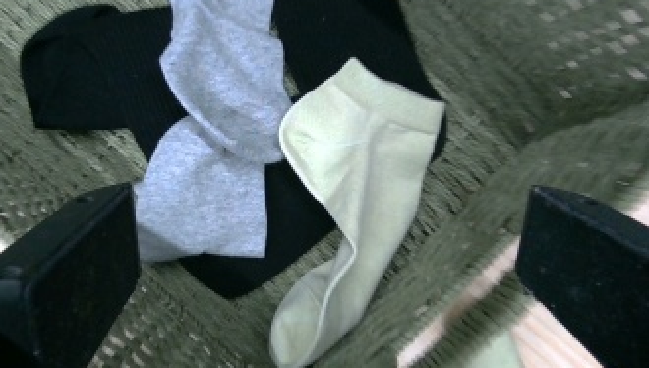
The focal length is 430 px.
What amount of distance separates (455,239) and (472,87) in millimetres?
91

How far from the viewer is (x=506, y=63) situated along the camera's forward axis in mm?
258

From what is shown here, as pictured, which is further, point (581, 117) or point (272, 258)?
point (272, 258)

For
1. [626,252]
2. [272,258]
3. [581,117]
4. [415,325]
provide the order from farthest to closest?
[272,258], [581,117], [415,325], [626,252]

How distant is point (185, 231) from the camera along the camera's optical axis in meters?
0.237

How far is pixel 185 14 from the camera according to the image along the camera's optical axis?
21.9 cm

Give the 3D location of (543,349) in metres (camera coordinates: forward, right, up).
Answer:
(0.279, 0.136, -0.103)

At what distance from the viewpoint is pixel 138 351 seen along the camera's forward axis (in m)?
0.203

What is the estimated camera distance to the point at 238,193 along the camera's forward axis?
0.242 metres

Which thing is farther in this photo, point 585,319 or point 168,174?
point 168,174

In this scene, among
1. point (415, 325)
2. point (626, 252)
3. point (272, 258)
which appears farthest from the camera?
point (272, 258)

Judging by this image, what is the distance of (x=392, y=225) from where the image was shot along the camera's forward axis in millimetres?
243

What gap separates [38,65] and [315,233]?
195 millimetres

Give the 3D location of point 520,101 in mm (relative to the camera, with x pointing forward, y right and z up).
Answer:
(259, 114, 49)

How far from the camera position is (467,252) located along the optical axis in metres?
0.215

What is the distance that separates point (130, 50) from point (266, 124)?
92 mm

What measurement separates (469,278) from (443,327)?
25 mm

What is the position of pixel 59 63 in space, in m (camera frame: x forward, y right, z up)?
(0.241, -0.158, 0.072)

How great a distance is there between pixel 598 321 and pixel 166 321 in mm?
224

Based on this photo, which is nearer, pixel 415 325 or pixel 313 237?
pixel 415 325

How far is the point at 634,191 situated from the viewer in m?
0.149

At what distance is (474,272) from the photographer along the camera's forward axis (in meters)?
0.201

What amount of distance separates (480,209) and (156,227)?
0.588 feet
